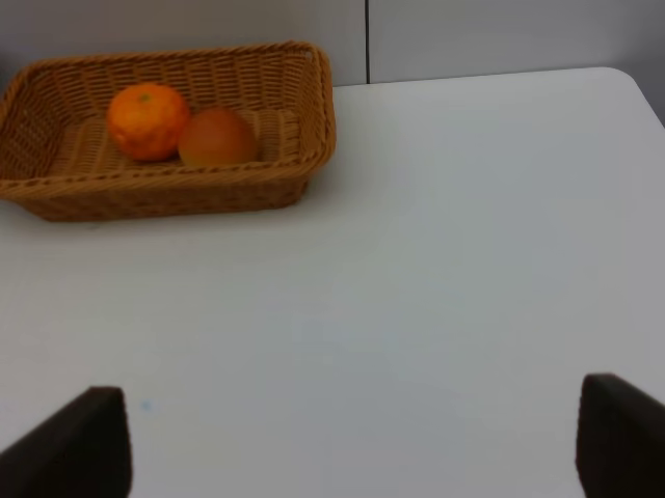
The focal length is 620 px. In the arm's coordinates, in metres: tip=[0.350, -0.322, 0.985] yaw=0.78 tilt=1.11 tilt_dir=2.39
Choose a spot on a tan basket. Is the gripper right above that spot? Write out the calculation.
Tan basket: at (157, 191)
Going straight down, the gripper lands: below the picture
Offset right in the picture: about -0.161 m
Offset up in the picture: about 0.315 m
Picture right, in the arm's axes = (cos(yaw), sin(yaw)) = (cos(0.78), sin(0.78)) = (0.711, 0.703)
Picture up, in the arm's axes = (-sin(yaw), cos(yaw)) = (-0.703, 0.711)
Move = offset right * picture right + offset up * picture up = -0.161 * (0.711, 0.703) + 0.315 * (-0.703, 0.711) = (-0.336, 0.111) m
New position = tip + move = (0.350, -0.322) + (-0.336, 0.111) = (0.014, -0.211) m
Length of the move = sqrt((-0.336)^2 + 0.111^2) = 0.354 m
Lined up (within 0.02 m)? 0.354 >= 0.02, so no
